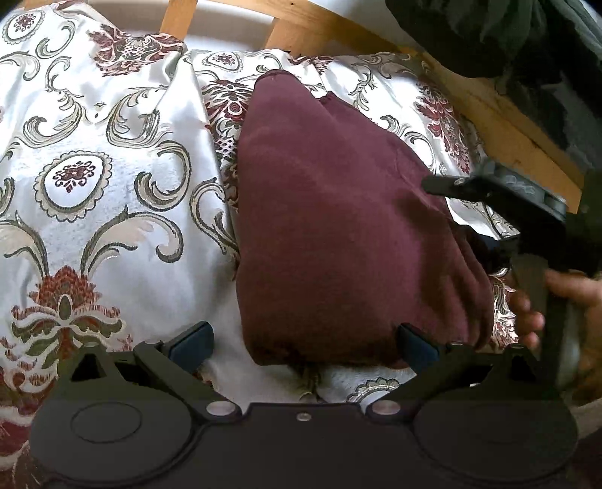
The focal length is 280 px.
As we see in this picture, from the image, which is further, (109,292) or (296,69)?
(296,69)

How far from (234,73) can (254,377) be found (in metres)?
0.364

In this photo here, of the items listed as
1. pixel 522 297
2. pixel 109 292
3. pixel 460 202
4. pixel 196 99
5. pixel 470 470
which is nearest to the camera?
pixel 470 470

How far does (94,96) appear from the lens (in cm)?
20.1

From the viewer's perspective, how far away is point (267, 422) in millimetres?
55

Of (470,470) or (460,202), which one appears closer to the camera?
(470,470)

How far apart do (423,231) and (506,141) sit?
1.420ft

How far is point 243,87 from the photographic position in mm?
284

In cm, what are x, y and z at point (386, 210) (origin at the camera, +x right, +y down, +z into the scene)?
(5.6, -3.3, 18.4)

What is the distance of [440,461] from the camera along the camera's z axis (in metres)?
0.039

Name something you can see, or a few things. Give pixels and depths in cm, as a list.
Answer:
- wooden bed frame rail [507, 124]: 40.2 cm
- maroon garment [338, 233]: 15.7 cm

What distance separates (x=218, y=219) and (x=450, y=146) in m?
0.394

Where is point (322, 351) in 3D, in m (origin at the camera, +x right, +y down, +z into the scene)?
(0.010, 0.049, 0.145)

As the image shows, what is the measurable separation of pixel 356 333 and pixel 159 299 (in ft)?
0.367

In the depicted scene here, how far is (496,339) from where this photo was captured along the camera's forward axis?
0.233 metres

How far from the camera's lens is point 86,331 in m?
0.113

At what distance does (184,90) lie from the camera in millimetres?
224

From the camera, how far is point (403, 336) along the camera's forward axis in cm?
13.2
